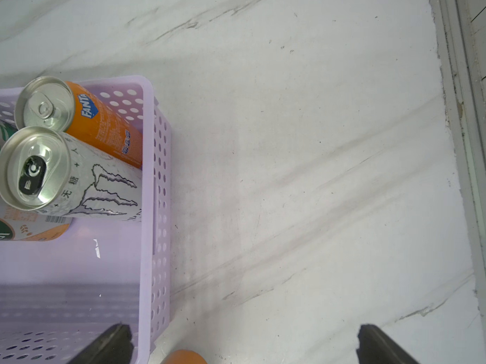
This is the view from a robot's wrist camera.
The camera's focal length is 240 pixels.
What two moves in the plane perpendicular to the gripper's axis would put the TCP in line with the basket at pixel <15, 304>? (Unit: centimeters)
left 29.4 centimeters, down 15.5 centimeters
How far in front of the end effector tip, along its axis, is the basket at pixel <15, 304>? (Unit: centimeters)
15.1 centimeters
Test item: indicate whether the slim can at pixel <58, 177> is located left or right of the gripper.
left
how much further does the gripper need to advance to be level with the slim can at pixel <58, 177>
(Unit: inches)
3.3 inches
